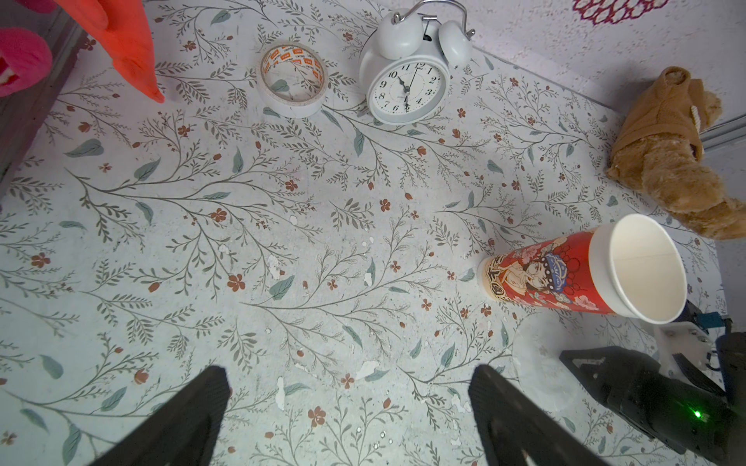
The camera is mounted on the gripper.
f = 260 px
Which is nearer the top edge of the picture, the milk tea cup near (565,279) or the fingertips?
the milk tea cup near (565,279)
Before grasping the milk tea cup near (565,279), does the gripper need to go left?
no
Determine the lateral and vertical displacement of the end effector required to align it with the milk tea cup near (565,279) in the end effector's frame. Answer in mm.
right: 198, then down: 59
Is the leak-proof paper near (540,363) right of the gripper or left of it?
right
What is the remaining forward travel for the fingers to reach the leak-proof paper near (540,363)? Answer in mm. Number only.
179
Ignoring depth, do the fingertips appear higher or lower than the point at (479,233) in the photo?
lower
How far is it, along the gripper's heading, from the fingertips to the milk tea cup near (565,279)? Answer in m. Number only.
0.136
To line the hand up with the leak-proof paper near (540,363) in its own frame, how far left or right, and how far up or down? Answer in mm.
right: 256, then down: 226
